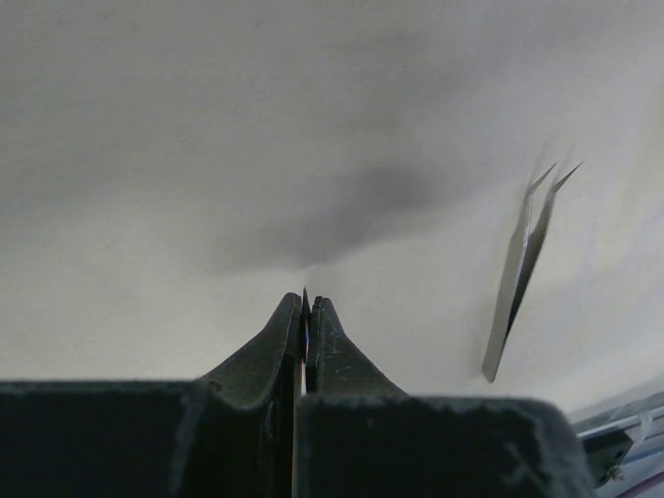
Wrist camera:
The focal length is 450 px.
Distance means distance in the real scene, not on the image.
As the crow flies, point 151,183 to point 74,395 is 0.104 m.
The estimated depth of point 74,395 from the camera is 0.034 m.
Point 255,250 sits 0.151 m from the camera.
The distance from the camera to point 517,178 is 0.166 m.
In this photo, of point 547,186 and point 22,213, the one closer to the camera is point 22,213.
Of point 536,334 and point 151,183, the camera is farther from point 536,334.
